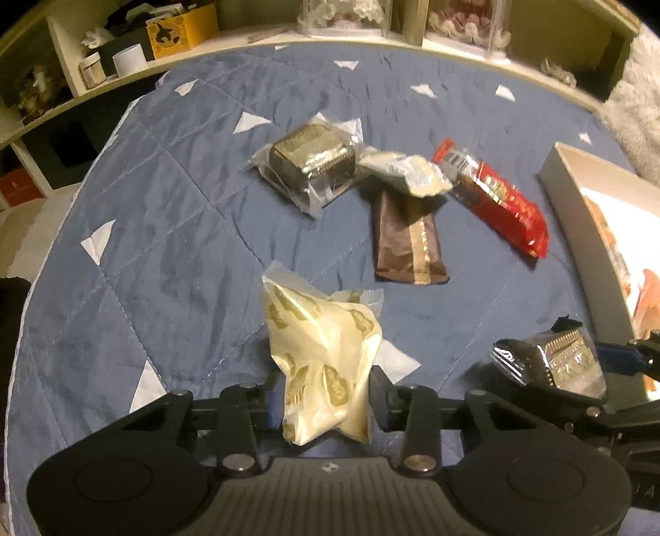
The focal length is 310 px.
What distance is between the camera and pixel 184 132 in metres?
0.259

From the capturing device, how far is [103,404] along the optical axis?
0.148 metres

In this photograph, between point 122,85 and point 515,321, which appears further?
point 122,85

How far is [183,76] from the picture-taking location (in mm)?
323

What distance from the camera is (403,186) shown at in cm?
20.0

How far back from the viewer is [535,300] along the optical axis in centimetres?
20.9

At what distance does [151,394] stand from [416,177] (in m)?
0.228

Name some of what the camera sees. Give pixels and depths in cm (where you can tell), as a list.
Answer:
- white packet (408, 173): 20.0 cm
- red packet (495, 202): 21.7 cm
- yellow box (177, 27)
- brown packet (408, 243): 21.2 cm
- blue quilt (164, 230): 20.6 cm

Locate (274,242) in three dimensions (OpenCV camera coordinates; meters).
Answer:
(-0.039, -0.041, 0.211)

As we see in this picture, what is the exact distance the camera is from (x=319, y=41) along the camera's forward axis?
0.376 m

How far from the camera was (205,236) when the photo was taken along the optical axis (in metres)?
0.208

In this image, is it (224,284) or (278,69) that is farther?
(278,69)

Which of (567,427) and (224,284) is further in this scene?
(224,284)

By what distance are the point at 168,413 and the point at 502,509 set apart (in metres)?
0.090

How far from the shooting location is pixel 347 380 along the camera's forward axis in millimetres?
131

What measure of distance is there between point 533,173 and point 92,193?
470 millimetres

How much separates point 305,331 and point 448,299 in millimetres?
120

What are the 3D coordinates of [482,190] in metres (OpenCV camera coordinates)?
(0.126, -0.091, 0.220)
